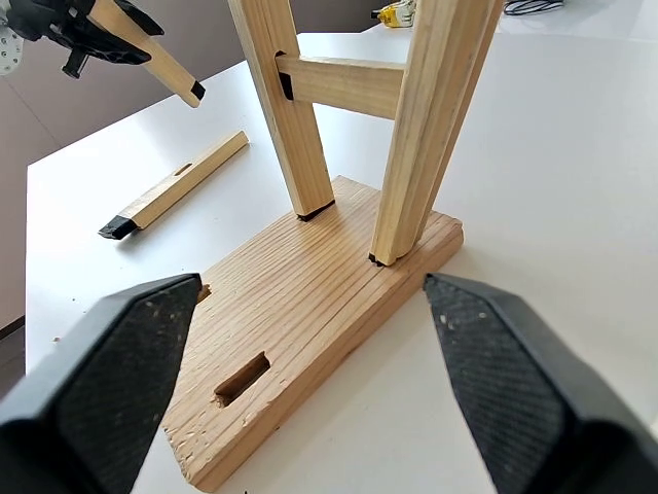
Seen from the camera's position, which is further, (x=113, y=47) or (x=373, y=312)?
(x=113, y=47)

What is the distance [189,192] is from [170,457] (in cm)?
30.8

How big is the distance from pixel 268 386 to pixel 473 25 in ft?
0.620

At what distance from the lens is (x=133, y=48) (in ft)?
0.925

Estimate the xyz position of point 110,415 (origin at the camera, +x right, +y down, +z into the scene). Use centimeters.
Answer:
(-4.2, 3.0, 6.2)

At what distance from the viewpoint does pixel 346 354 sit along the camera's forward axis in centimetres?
19.5

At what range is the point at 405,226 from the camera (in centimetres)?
18.8

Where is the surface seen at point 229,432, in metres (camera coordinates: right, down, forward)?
(-0.049, 0.089, 0.165)

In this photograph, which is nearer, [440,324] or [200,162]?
[440,324]

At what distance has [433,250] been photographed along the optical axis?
21.3cm

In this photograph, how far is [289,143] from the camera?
0.235 m

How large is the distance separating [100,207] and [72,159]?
0.264 m

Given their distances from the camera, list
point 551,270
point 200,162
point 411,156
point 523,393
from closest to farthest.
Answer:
point 523,393 → point 411,156 → point 551,270 → point 200,162

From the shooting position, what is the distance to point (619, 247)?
0.200m

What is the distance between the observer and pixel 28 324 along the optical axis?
30.0 centimetres

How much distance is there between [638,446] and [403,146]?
140 mm

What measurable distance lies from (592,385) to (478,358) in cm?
2.3

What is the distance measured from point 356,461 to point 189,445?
8.8 cm

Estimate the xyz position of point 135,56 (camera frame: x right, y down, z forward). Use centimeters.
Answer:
(-17.1, -19.0, 28.5)

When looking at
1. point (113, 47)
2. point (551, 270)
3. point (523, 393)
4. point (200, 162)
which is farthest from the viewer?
point (200, 162)

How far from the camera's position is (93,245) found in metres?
0.370

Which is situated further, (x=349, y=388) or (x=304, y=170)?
(x=304, y=170)

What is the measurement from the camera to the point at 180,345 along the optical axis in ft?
0.290
